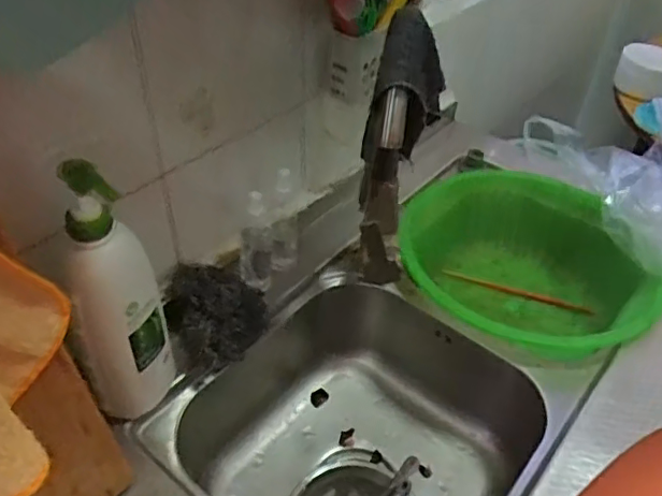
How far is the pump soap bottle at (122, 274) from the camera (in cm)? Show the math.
Edge pixels: (81, 159), (135, 418)
Actual span ≈ 24.6 cm
Span in pixels = √((135 - 81)² + (418 - 159)²) = 265 px
Focal length ≈ 610 px
Distance = focal length · actual span / span in pixels = 610 · 24.6 / 265 = 56.6 cm
